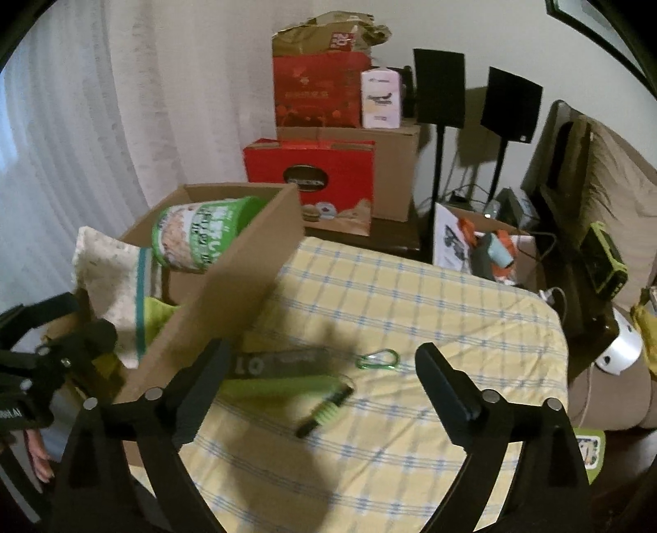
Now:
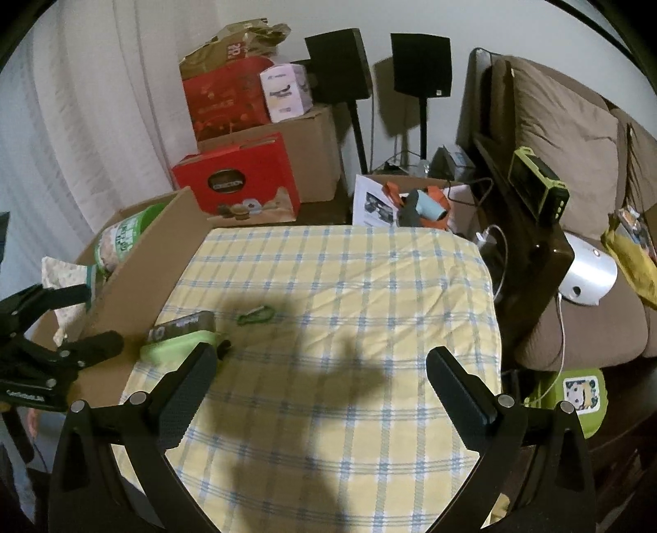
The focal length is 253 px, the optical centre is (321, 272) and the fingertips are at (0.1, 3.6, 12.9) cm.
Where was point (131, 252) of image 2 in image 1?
[226, 254]
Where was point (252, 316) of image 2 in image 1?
[374, 360]
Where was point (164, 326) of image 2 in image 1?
[261, 357]
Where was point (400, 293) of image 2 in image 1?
[508, 356]
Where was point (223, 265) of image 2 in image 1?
[327, 288]
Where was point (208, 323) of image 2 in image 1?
[327, 365]
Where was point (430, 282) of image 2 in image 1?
[530, 348]
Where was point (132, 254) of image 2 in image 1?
[230, 260]
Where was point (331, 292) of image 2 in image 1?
[455, 346]
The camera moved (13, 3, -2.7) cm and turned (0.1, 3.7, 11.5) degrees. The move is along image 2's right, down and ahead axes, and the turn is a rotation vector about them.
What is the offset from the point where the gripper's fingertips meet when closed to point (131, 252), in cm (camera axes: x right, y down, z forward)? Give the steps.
In image 1: (226, 254)
Lens distortion: too large to triangulate
Depth ≈ 24.4 cm
Right of the camera ≈ -23.2 cm
Down from the camera ≈ -2.4 cm
Offset = (right, down, depth) - fingertips = (-23.2, -2.4, 24.4) - (0.1, 3.6, 12.9) = (-23.3, -6.0, 11.5) cm
Between the fingers? no
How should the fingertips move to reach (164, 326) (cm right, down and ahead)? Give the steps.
In image 1: (261, 357)
Lens distortion: too large to triangulate
Depth ≈ 25.0 cm
Right of the camera ≈ -18.3 cm
Down from the camera ≈ 6.3 cm
Offset = (right, down, depth) - fingertips = (-18.3, 6.3, 25.0) - (0.1, 3.6, 12.9) = (-18.4, 2.7, 12.1) cm
Between the fingers? no
